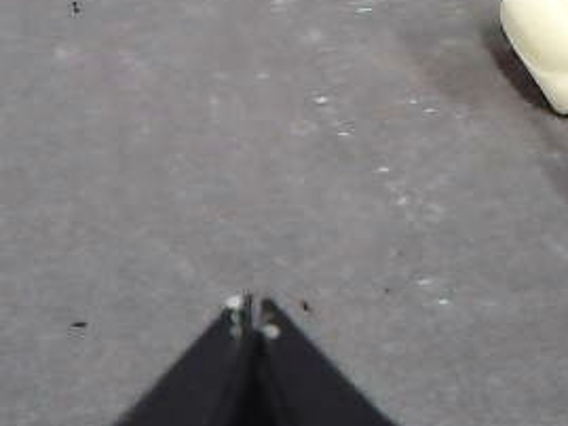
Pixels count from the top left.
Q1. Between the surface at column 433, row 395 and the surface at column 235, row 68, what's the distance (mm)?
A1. 213

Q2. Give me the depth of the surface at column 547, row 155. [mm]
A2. 388

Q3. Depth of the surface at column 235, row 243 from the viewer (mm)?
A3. 341

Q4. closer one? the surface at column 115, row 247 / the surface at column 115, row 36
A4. surface at column 115, row 247

